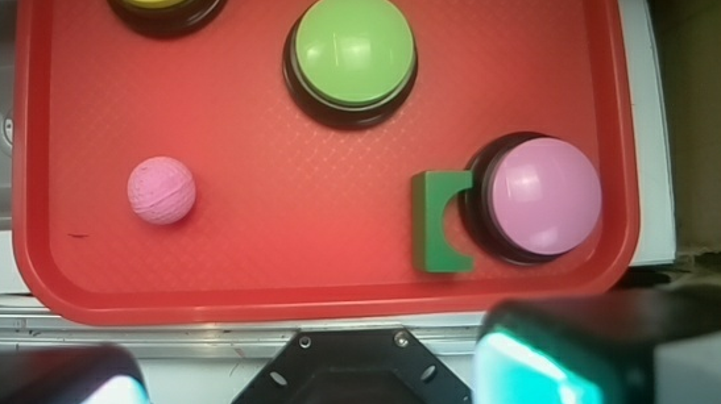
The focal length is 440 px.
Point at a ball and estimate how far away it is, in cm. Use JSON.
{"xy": [164, 190], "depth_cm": 26.2}
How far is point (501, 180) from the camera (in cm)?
26.3
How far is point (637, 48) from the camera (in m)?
0.31
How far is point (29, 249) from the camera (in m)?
0.28
